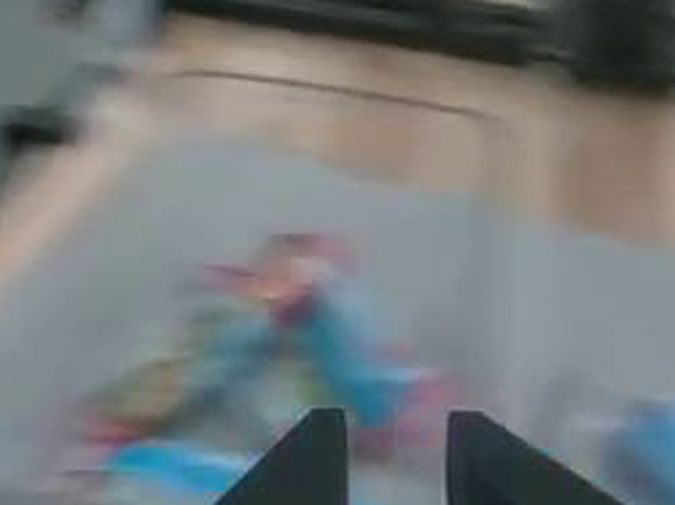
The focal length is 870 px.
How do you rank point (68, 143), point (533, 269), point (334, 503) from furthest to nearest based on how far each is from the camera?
point (68, 143) > point (533, 269) > point (334, 503)

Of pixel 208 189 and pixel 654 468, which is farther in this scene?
pixel 208 189

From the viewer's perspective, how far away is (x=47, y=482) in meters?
0.37

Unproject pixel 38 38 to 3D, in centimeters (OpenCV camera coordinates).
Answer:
(-24.0, -17.1, 70.3)

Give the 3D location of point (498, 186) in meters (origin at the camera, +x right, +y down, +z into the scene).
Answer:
(0.105, -0.042, 0.579)

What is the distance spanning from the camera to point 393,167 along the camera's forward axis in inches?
23.08

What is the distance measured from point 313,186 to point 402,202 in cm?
5.7

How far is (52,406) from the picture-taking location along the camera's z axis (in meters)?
0.40

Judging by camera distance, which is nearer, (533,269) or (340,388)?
(340,388)

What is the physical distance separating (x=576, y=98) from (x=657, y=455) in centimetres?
37.5

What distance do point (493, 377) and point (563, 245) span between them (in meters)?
0.13

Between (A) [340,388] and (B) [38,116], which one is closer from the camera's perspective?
(A) [340,388]

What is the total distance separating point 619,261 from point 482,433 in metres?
0.45

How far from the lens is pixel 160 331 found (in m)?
0.44

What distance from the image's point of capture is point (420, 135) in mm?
622

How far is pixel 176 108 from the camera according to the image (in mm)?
627

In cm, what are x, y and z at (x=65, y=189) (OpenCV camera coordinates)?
(-16.7, -3.9, 53.7)

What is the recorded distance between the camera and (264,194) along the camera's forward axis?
54.8 centimetres

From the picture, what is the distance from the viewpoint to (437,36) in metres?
0.72

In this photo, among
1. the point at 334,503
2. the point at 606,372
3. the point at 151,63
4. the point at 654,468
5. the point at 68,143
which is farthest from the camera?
the point at 151,63

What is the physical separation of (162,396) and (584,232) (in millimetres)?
288

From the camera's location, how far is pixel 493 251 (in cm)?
52.1

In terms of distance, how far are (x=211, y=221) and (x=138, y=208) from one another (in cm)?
4.6
